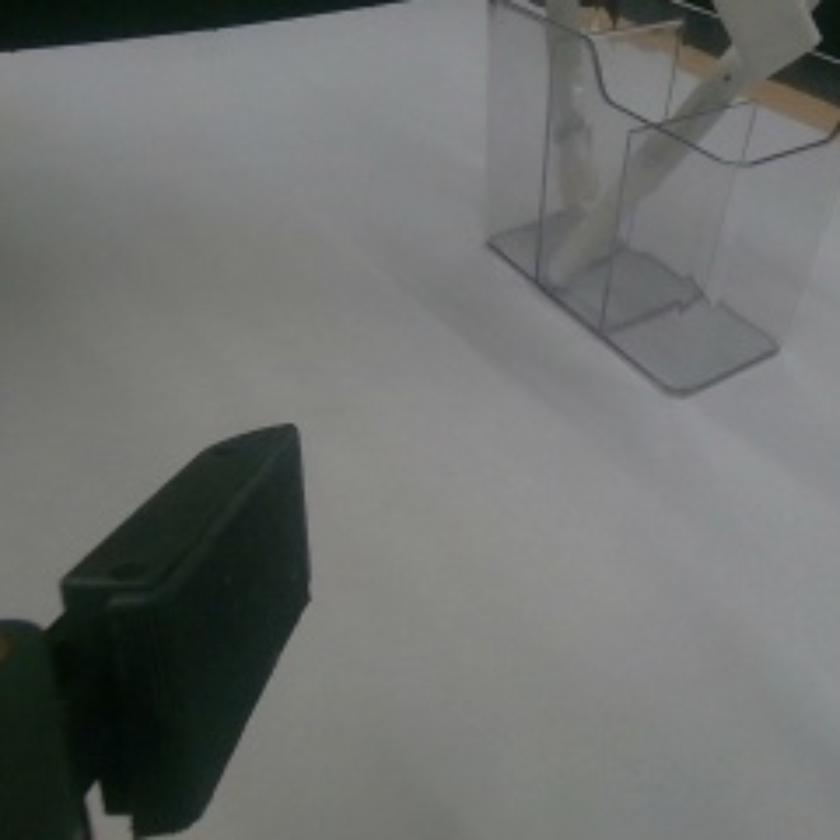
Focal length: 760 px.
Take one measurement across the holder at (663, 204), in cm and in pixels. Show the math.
Real size ≈ 12.9 cm
Edges: (489, 128), (814, 249)
Size in pixels = √((814 - 489)² + (249 - 128)²) = 347 px
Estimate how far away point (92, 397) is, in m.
0.251
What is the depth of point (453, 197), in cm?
36.9
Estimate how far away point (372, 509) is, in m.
0.224
